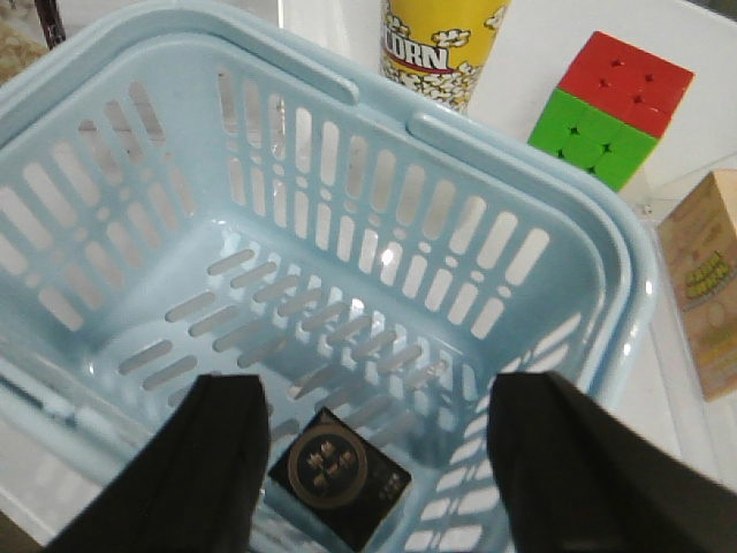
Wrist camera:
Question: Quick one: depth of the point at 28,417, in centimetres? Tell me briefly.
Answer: The distance from the camera to the point at 28,417 is 20.6 centimetres.

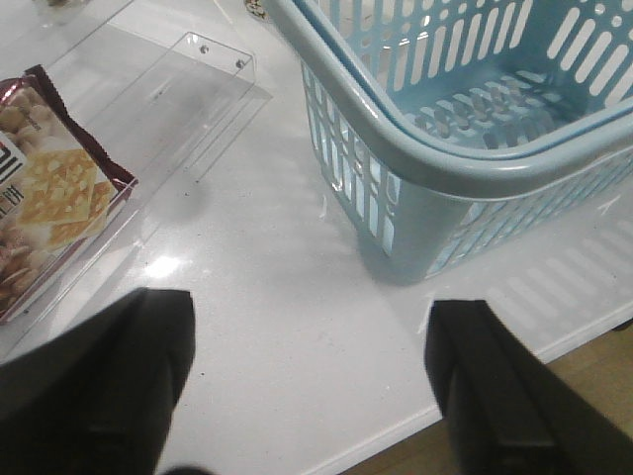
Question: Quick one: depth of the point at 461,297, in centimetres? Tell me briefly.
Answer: The distance from the camera to the point at 461,297 is 37.4 centimetres.

